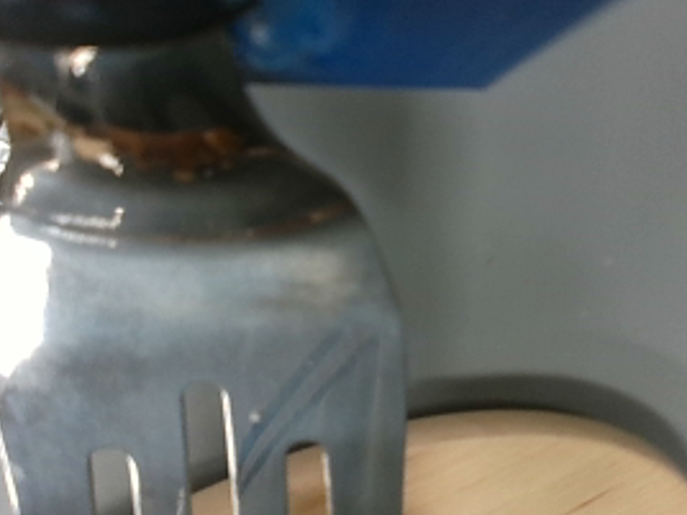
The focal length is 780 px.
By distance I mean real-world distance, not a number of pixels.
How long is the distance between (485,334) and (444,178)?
3.4 centimetres

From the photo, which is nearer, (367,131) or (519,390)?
(367,131)

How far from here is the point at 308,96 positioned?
0.13 meters

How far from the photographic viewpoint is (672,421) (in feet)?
0.56

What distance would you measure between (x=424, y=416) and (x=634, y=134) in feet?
0.23

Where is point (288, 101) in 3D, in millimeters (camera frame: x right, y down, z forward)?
(-9, -26, 132)

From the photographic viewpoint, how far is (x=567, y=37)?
0.13m

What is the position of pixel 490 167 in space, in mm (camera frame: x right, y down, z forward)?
(27, -16, 141)

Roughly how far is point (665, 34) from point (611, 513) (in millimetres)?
91

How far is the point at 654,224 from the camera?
0.492 feet

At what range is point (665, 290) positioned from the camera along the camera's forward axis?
0.514 ft

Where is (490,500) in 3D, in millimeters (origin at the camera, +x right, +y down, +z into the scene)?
(28, 46, 149)

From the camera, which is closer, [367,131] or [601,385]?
[367,131]

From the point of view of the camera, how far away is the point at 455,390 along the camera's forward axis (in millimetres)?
159

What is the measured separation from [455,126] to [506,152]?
1.1 centimetres

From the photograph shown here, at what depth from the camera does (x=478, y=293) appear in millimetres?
151

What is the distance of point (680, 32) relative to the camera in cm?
13.5

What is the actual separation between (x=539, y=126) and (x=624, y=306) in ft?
0.14

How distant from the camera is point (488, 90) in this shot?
0.14 m

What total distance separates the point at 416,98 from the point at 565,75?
1.05 inches
